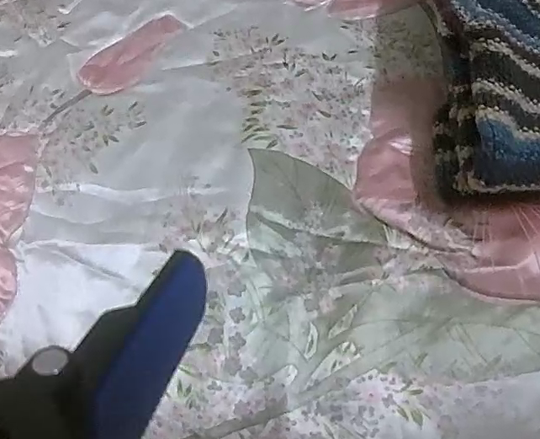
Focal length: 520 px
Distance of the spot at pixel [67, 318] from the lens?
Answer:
31.4 centimeters
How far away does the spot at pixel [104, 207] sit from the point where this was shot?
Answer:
34.6 centimeters
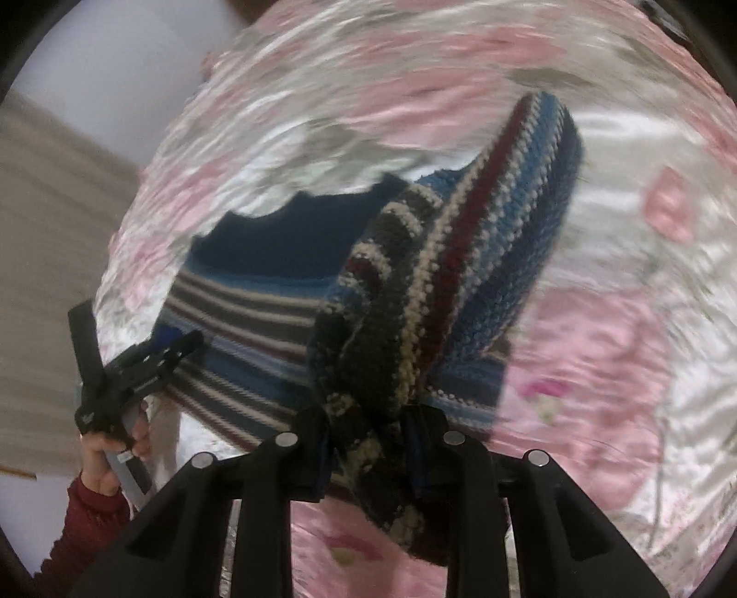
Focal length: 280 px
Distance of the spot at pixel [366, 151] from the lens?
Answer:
29.9 centimeters
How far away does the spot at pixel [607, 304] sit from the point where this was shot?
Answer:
14.9 centimeters
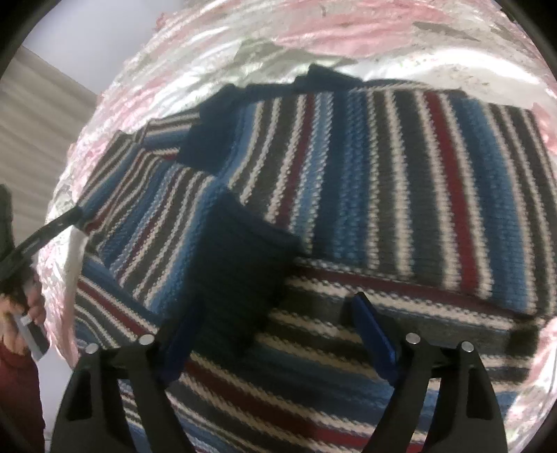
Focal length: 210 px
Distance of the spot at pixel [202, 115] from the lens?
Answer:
22.5 centimeters
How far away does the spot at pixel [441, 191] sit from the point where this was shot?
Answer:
10.1 centimeters
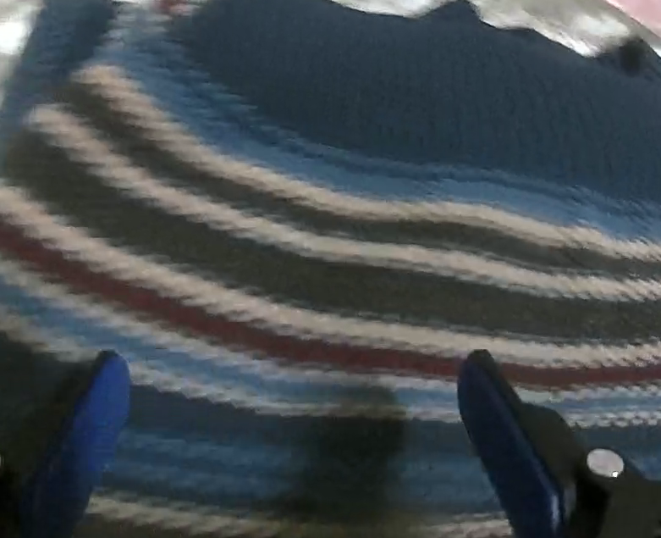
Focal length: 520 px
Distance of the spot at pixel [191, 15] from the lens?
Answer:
15.5 centimeters
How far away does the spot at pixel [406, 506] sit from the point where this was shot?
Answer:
12.4 centimeters
